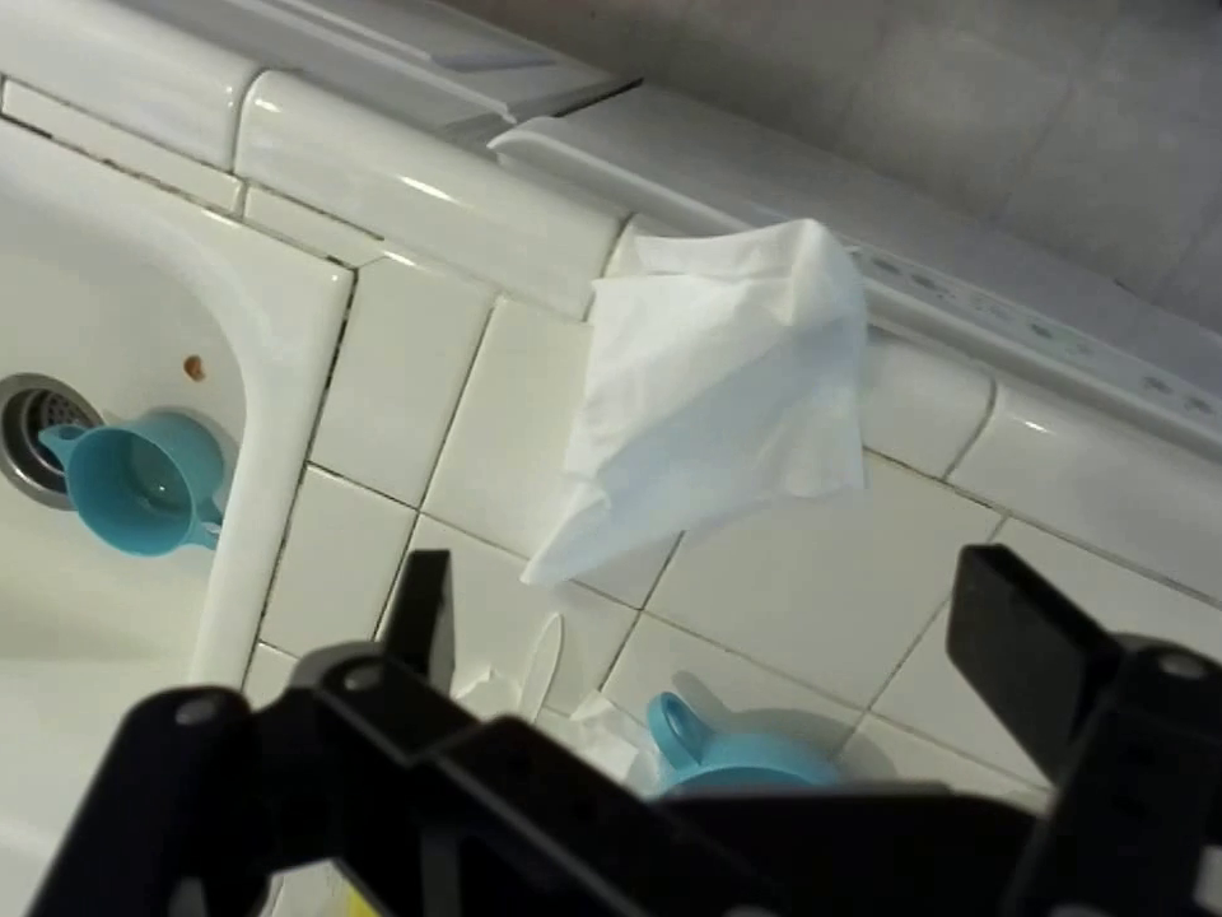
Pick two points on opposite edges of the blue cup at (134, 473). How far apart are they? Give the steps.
True size ~ 9.3 cm
Opposite edges: (127, 423), (146, 555)
Size in the image = sqrt((146 - 127)**2 + (555 - 423)**2) = 133 px
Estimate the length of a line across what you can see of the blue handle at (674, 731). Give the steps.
True size ~ 3.1 cm
Opposite edges: (648, 706), (701, 757)
Size in the image = sqrt((701 - 648)**2 + (757 - 706)**2) = 74 px
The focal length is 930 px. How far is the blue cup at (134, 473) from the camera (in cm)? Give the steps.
Distance = focal length * true size / size in the image = 930 * 9.3 / 133 = 65.0 cm
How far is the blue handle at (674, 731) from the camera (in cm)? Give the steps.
Distance = focal length * true size / size in the image = 930 * 3.1 / 74 = 39.0 cm
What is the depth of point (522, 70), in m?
0.803
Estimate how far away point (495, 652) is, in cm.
45.2
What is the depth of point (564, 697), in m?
0.453
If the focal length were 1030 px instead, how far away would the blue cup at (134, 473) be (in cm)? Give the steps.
Distance = focal length * true size / size in the image = 1030 * 9.3 / 133 = 72.0 cm
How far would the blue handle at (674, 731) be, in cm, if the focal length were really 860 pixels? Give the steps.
Distance = focal length * true size / size in the image = 860 * 3.1 / 74 = 36.0 cm
